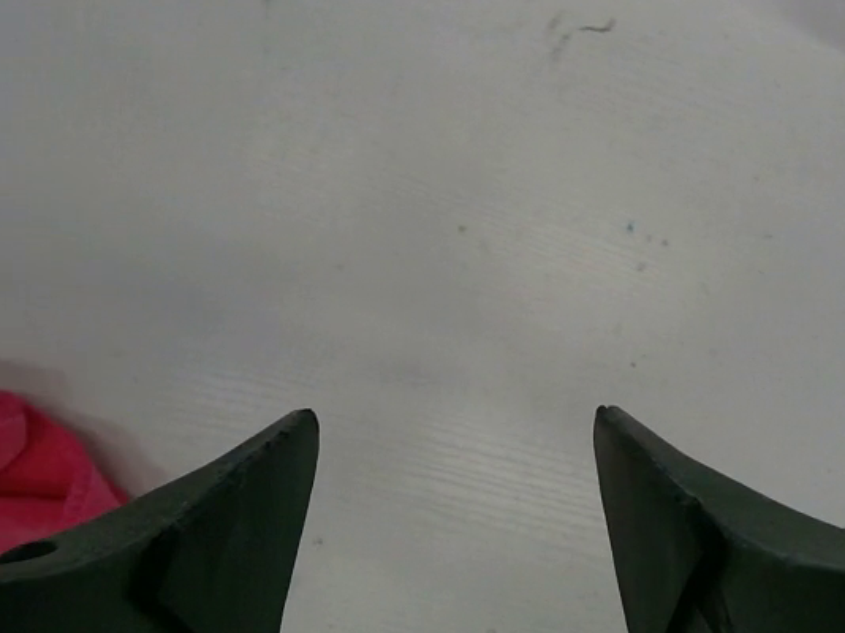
L/R offset from the gripper to the cloth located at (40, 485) (millimeters; use signs: + is left)	+171
jaw tips to the cloth forward along the gripper's pointing direction (millimeters)	32
